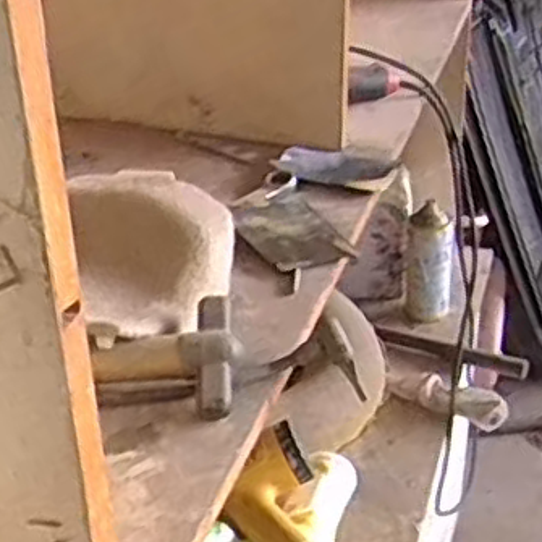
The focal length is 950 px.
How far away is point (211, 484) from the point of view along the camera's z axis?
20.97 inches

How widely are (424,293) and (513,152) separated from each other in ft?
3.29

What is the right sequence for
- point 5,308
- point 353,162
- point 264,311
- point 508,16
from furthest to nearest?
point 508,16
point 353,162
point 264,311
point 5,308

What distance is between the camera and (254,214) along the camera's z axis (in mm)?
808

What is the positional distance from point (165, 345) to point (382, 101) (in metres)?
0.53

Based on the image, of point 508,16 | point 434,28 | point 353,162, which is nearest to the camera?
point 353,162

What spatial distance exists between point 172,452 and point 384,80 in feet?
1.90

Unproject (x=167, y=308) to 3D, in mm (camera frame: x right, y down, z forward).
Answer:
(-67, 25, 627)

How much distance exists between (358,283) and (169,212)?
81.4 cm

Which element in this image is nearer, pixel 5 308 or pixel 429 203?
pixel 5 308

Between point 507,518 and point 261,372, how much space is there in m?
1.53

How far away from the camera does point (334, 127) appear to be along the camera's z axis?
3.031 feet

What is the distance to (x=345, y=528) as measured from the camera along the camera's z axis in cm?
104.1

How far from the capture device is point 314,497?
1.00 m

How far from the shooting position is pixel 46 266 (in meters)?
0.32

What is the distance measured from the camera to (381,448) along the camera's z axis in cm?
114.4

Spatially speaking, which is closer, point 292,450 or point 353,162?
point 353,162

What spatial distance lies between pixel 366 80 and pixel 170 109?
0.21 metres

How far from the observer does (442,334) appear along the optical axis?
1366 mm

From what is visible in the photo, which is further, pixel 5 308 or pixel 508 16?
pixel 508 16

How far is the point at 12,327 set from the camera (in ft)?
1.10

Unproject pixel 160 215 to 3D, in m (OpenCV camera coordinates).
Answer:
(-0.077, -0.038, 0.680)

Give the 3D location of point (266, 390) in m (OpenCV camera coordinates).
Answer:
(-0.003, 0.077, 0.605)
